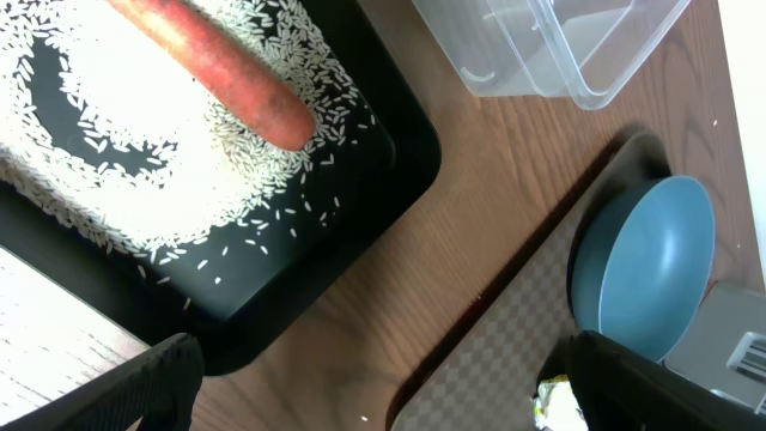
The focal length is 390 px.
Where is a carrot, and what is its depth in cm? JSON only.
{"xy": [256, 96], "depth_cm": 19.0}
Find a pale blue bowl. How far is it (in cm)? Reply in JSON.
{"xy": [648, 247], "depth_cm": 42.7}
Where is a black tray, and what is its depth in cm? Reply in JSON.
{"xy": [235, 327], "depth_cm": 22.5}
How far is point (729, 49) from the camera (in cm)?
45.8
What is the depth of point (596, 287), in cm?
33.9
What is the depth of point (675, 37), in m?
0.402
